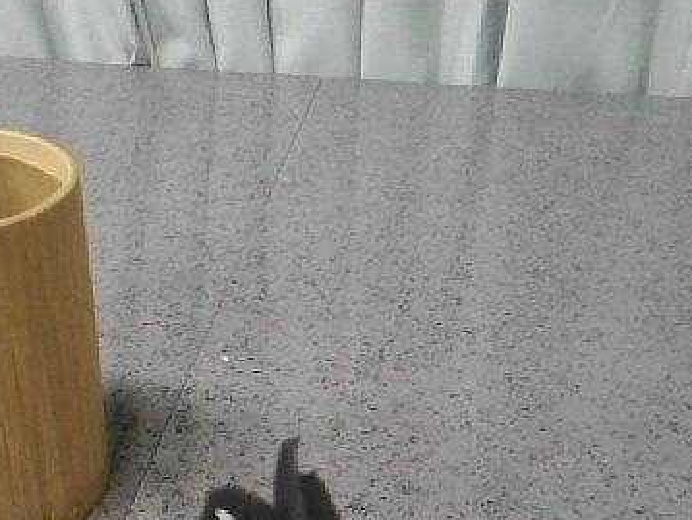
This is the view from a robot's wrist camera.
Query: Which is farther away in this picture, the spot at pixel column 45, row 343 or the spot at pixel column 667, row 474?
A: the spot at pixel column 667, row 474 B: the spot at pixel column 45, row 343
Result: A
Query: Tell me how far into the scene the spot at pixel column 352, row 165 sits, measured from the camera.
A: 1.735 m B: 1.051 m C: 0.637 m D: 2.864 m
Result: C
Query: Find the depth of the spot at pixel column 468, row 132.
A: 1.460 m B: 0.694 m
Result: B
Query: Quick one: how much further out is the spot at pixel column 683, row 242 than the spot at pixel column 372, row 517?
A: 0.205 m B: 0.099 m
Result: A
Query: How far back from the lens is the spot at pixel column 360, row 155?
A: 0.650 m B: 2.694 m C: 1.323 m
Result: A
